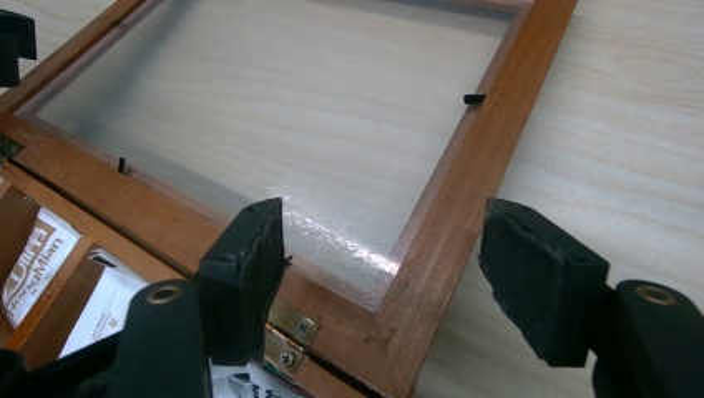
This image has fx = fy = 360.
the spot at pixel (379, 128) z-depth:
7.1 inches.
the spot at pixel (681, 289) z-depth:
5.0 inches.
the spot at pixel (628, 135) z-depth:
5.9 inches.
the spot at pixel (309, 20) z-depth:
8.6 inches.
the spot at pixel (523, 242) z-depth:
3.0 inches.
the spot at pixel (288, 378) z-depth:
4.0 inches.
